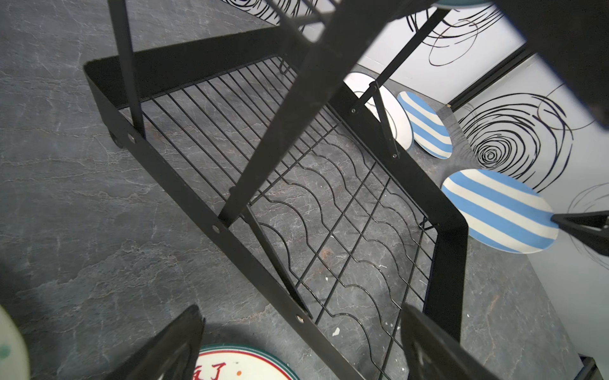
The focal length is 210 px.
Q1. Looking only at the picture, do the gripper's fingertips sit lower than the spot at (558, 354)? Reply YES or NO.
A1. NO

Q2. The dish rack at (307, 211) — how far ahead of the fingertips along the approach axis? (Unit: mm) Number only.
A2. 178

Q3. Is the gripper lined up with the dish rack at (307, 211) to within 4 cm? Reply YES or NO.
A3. NO

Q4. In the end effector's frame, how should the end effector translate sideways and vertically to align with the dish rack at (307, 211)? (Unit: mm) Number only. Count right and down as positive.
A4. 7, 61

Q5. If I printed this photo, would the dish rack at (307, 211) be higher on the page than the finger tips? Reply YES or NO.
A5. YES

